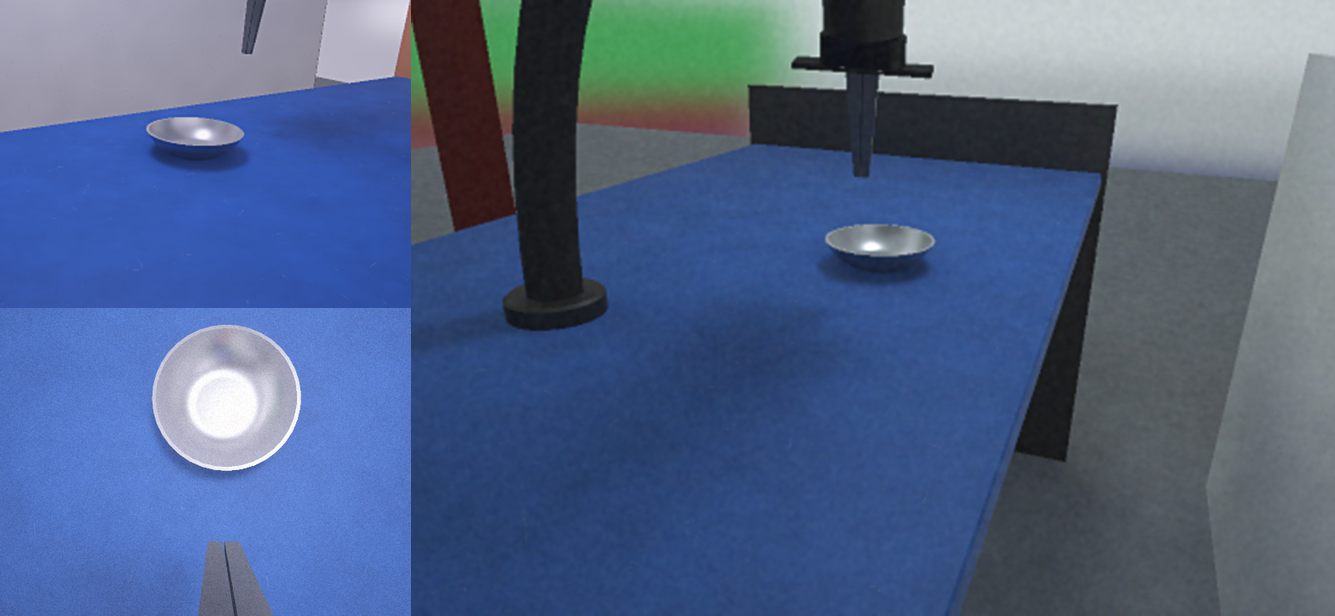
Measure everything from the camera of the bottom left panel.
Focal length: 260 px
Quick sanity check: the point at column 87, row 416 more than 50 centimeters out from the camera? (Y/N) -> N.
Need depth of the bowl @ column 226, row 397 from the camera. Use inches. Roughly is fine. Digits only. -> 10
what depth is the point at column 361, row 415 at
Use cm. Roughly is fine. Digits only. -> 25
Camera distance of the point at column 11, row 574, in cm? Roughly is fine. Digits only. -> 25
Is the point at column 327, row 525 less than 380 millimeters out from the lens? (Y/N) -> Y.
